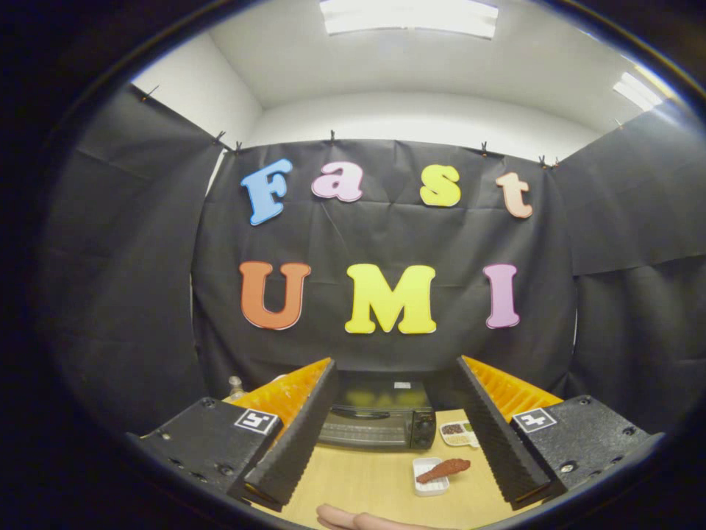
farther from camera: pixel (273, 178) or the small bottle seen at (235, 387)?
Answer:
Pixel (273, 178)
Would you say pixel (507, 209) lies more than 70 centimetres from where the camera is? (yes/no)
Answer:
Yes
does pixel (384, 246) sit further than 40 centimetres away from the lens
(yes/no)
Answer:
Yes
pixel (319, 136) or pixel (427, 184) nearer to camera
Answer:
Pixel (427, 184)
